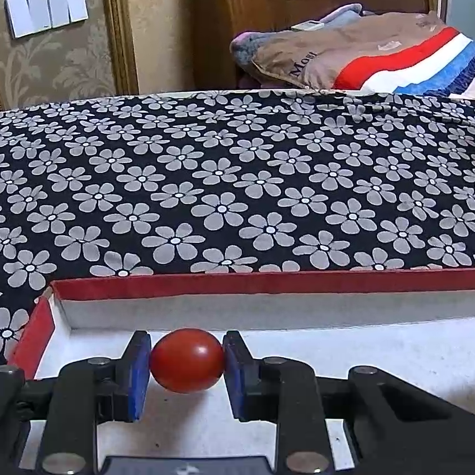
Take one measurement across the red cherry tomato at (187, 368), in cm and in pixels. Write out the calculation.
Physical size ≈ 2.2 cm
Endpoints: (187, 328), (187, 392)
Size in pixels = 392 - 328 = 64 px
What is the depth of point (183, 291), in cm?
18.8
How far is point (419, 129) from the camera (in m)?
0.381
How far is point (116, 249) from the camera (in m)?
0.268
